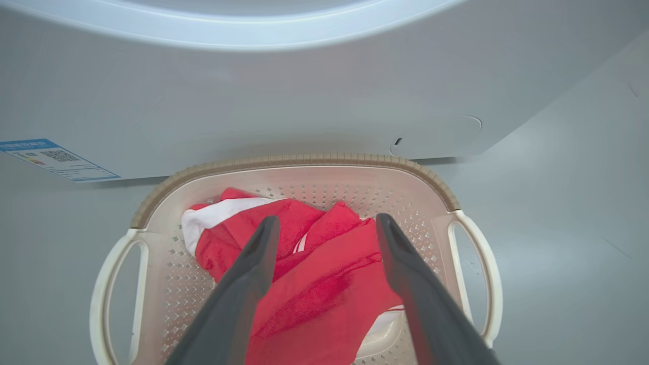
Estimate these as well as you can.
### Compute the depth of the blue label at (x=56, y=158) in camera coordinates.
Roughly 25.1 cm from the viewpoint.

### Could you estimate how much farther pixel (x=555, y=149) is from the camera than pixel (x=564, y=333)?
Approximately 9.8 cm.

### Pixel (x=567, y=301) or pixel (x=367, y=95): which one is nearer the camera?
That's pixel (x=367, y=95).

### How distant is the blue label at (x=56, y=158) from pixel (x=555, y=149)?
I get 70.0 cm.

